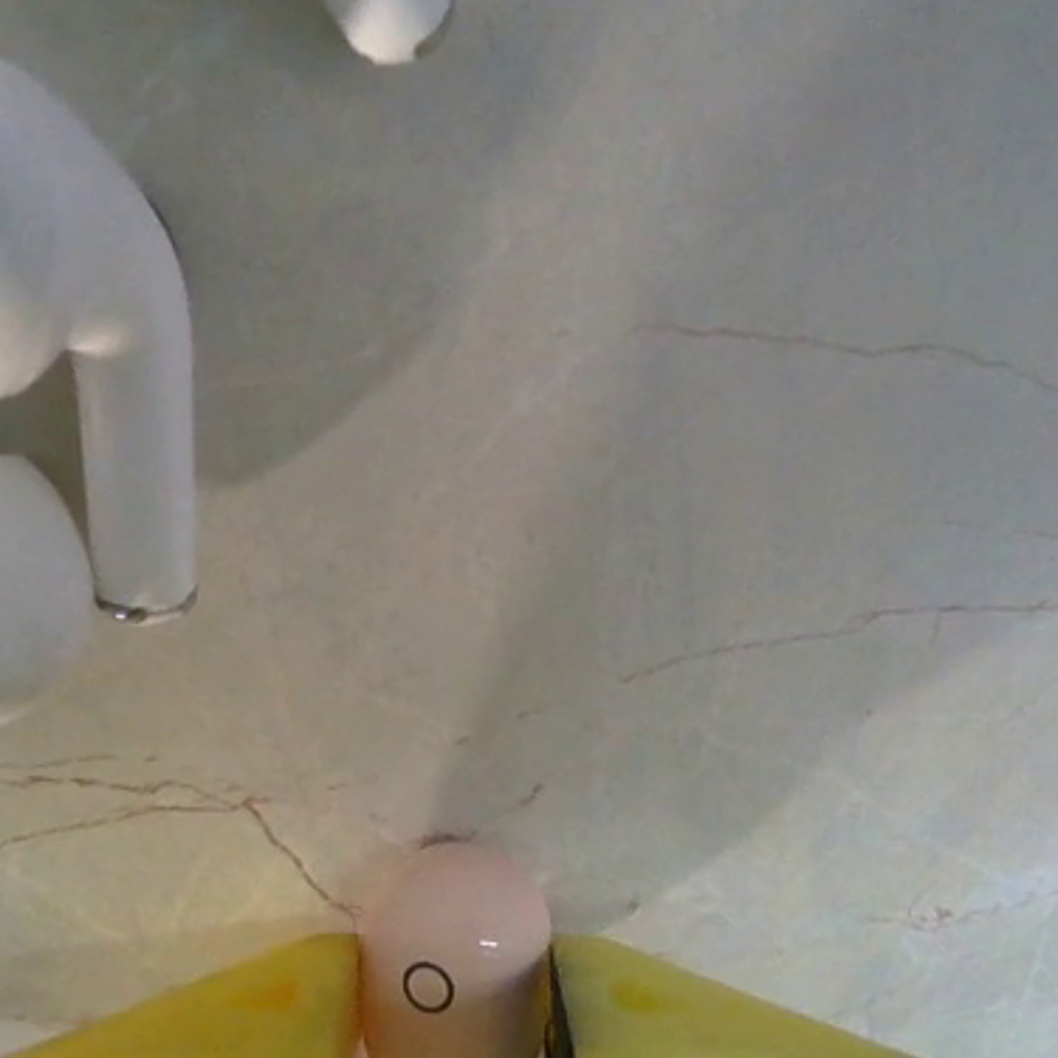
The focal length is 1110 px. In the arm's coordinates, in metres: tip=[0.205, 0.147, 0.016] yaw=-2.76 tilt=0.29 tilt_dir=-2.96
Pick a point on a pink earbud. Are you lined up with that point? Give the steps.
Pink earbud: pixel (455, 969)
Where the gripper would land: (455, 994)
Error right in the image ~ -0.001 m
Error up in the image ~ 0.008 m
Image right, in the arm's axes = (cos(yaw), sin(yaw)) = (cos(-2.76), sin(-2.76)) = (-0.928, -0.372)
Image up, in the arm's axes = (-sin(yaw), cos(yaw)) = (0.372, -0.928)
Move = error right * image right + error up * image up = -0.001 * (-0.928, -0.372) + 0.008 * (0.372, -0.928) = (0.004, -0.007) m
New position = tip + move = (0.205, 0.147) + (0.004, -0.007) = (0.209, 0.140) m
Distance to move = sqrt(0.004**2 + (-0.007)**2) = 0.008 m
Lined up (within 0.02 m)? 0.008 < 0.02, so yes
